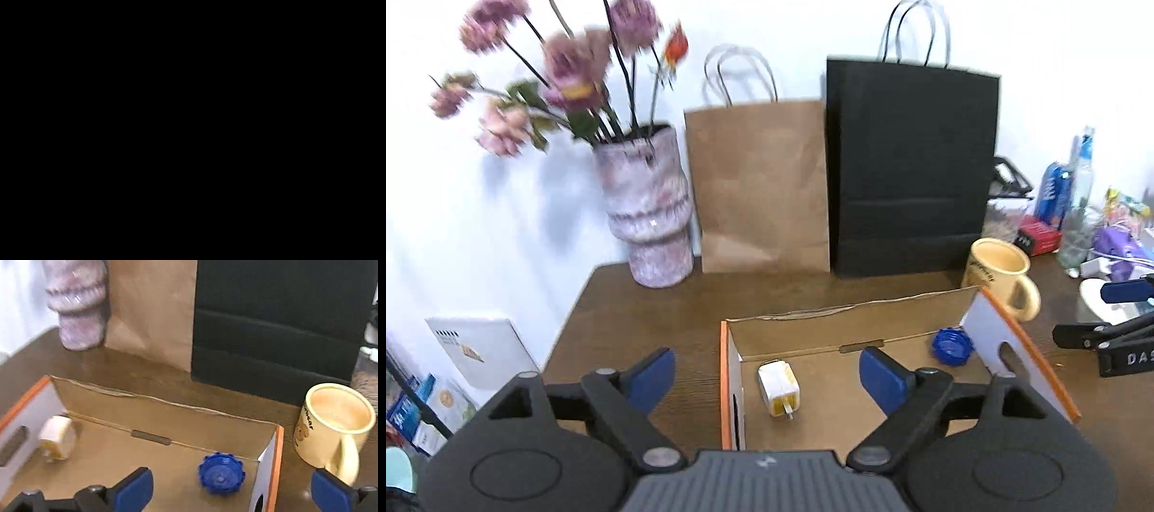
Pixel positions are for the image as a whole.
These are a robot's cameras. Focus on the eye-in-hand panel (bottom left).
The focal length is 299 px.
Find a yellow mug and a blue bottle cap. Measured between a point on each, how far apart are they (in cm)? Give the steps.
Yellow mug: pixel (336, 430), depth ≈ 33.2 cm
Blue bottle cap: pixel (221, 471), depth ≈ 34.1 cm
Offset across the image ≈ 14.3 cm
Depth offset = 34.1 - 33.2 = 0.9 cm
Distance = sqrt(offset across the image^2 + depth offset^2) = sqrt(14.3^2 + 0.9^2) = 14.3 cm
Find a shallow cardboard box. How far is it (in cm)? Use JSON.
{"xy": [168, 430], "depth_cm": 38.3}
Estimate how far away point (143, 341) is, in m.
0.533
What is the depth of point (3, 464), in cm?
29.0
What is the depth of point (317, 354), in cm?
42.4
